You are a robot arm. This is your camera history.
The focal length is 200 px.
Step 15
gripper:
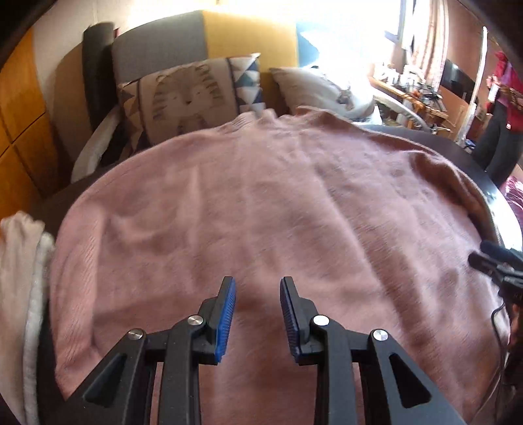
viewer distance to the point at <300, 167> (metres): 0.219
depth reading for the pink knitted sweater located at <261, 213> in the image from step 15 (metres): 0.181
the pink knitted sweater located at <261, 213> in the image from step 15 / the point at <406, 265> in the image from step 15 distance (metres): 0.142
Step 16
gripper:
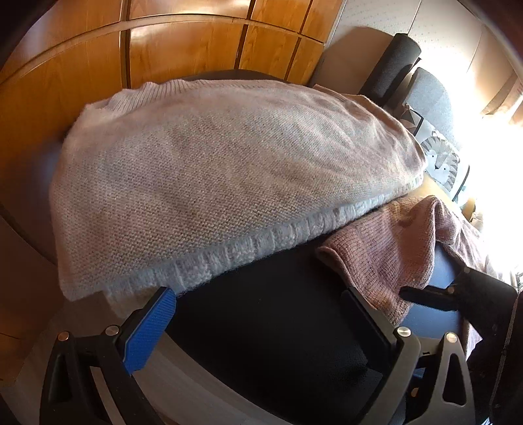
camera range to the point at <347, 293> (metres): 0.099
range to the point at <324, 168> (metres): 0.142
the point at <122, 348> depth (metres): 0.057
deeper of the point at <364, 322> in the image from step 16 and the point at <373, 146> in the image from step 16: point at <373, 146> in the image from step 16
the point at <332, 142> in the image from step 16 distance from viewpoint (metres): 0.158
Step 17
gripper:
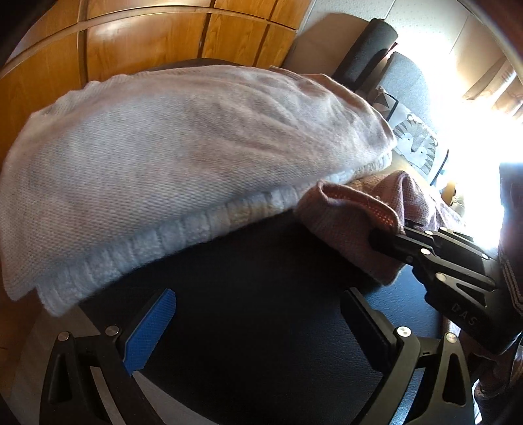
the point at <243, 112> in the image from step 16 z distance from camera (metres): 0.143
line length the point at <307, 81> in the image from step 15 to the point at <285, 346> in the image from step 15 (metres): 0.798
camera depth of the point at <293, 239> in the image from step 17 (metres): 0.184
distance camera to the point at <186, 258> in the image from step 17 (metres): 0.149
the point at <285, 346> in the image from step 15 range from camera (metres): 0.115
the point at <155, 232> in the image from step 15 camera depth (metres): 0.169
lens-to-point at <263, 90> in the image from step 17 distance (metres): 0.152
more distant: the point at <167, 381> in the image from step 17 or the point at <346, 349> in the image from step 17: point at <346, 349> in the image from step 17
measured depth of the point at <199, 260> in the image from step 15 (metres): 0.152
